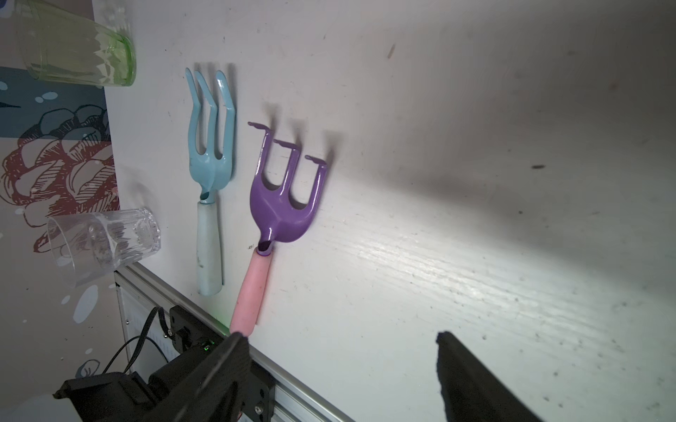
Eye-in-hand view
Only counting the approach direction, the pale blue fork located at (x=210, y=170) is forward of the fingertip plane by 0.17 metres.
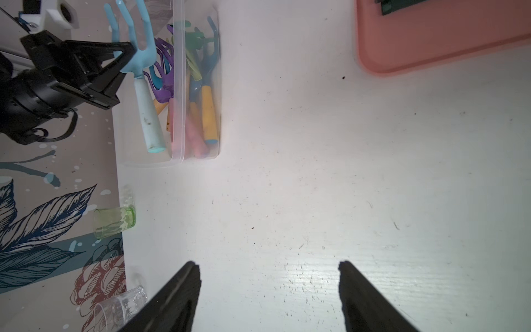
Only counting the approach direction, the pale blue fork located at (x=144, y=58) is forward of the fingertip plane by 0.26 metres.
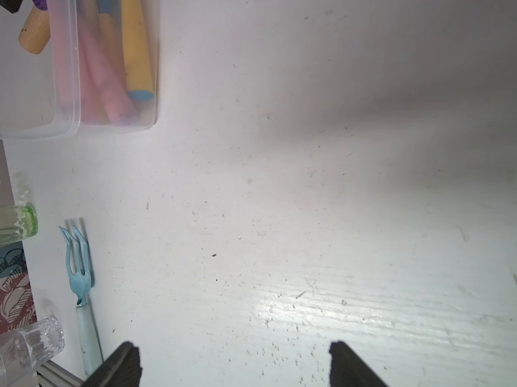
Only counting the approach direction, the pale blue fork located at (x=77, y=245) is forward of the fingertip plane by 0.26 metres.
